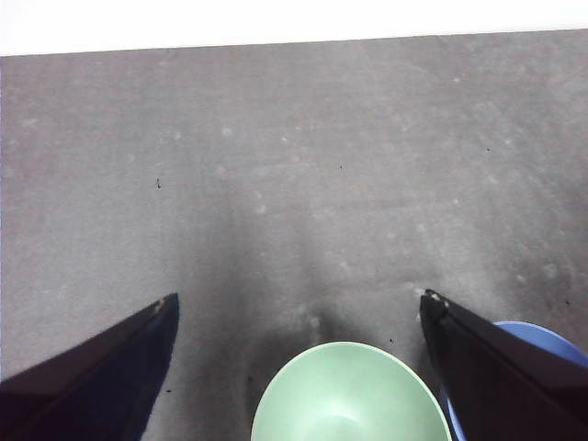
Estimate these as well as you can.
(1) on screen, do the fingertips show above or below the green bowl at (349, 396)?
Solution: above
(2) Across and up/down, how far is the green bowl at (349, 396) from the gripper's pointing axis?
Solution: right 0.043 meters and down 0.206 meters
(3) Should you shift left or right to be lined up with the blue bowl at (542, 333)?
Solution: right
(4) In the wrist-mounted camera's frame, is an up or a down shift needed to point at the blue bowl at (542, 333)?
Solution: down
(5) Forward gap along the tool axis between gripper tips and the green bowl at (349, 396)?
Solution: 0.181 meters
